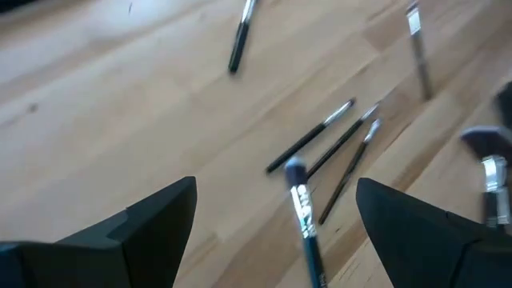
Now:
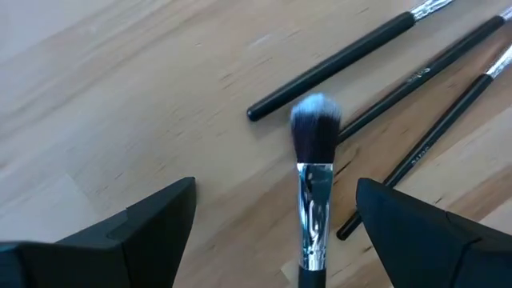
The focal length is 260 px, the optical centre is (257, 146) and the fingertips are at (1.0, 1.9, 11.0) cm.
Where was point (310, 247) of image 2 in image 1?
[305, 226]
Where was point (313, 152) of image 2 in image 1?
[297, 181]
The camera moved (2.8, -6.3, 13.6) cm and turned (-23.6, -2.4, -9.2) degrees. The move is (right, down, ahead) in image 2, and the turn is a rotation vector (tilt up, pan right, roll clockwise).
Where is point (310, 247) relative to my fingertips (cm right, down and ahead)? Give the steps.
Match in image 1: (305, 226)
Lens distortion: small
Corrected for the turn = (305, 226) rotated by (23.6, 2.4, 9.2) degrees = (310, 124)
Parallax in y = 124 − 247 = -123 px
Pixels from centre = 124 − 146 = -22 px
Depth = (focal length × move down − pixels from centre × move ahead) / parallax = (260 × (-6.3) − (-22) × 13.6) / (-123) = (-1638 − (-299.2)) / (-123) = -1338.8 / (-123) = 10.9 cm
Right of the camera = (x − centre x) × depth / focal length = (310 − 257) × 10.9 / 260 = 2.2 cm
Down from the camera = (y − centre y) × depth / focal length = (247 − 146) × 10.9 / 260 = 4.2 cm
Offset = (right, down, depth) − fingertips = (2.2, 4.2, 10.9) − (1.0, 1.9, 11.0) = (1.2, 2.3, -0.1) cm
Between the fingers? no
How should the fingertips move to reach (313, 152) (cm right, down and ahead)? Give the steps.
Match in image 1: (297, 181)
Lens distortion: small
Corrected for the turn = (297, 181) rotated by (23.6, 2.4, 9.2) degrees = (312, 79)
Parallax in y = 79 − 152 = -73 px
Pixels from centre = 79 − 146 = -67 px
Depth = (focal length × move down − pixels from centre × move ahead) / parallax = (260 × (-6.3) − (-67) × 13.6) / (-73) = (-1638 − (-911.2)) / (-73) = -726.8 / (-73) = 10.0 cm
Right of the camera = (x − centre x) × depth / focal length = (313 − 257) × 10.0 / 260 = 2.2 cm
Down from the camera = (y − centre y) × depth / focal length = (152 − 146) × 10.0 / 260 = 0.2 cm
Offset = (right, down, depth) − fingertips = (2.2, 0.2, 10.0) − (1.0, 1.9, 11.0) = (1.2, -1.7, -1.0) cm
Between the fingers? no
